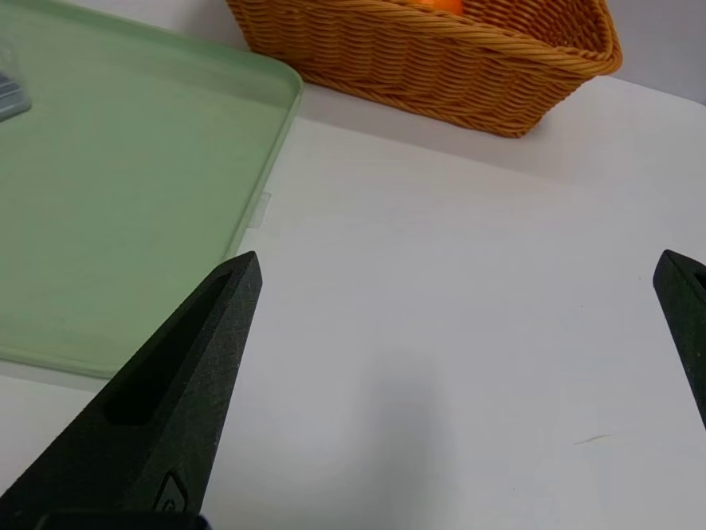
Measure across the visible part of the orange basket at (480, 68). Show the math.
Physical span: about 22.8 cm
Opposite edges: (296, 68), (617, 68)
Span in the image = 617 - 296 = 321 px
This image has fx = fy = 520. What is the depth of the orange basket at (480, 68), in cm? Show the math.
Distance from the camera = focal length * physical span / span in the image = 520 * 22.8 / 321 = 36.9 cm
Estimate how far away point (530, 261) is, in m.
0.331
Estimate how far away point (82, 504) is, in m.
0.061
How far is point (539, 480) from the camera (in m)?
0.240
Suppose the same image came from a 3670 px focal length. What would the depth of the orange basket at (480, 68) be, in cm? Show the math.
Distance from the camera = focal length * physical span / span in the image = 3670 * 22.8 / 321 = 260.7 cm
